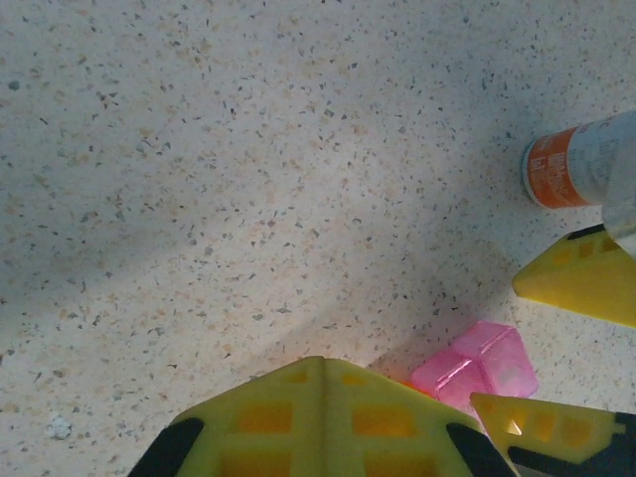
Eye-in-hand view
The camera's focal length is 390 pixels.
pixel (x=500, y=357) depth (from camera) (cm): 18.6
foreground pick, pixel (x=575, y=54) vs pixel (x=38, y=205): pixel (x=38, y=205)
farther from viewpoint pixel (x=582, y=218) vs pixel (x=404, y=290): pixel (x=582, y=218)
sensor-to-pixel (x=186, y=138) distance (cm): 15.8
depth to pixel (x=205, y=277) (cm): 15.9
